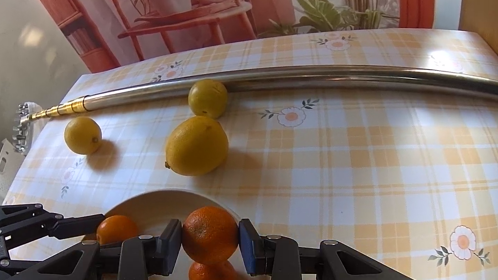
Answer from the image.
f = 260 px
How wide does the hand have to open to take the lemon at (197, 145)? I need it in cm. 5.9cm
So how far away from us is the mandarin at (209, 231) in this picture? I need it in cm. 13.4cm
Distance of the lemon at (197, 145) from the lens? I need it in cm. 23.2cm
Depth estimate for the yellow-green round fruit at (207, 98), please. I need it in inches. 11.2in
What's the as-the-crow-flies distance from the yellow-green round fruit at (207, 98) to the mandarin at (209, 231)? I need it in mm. 185mm
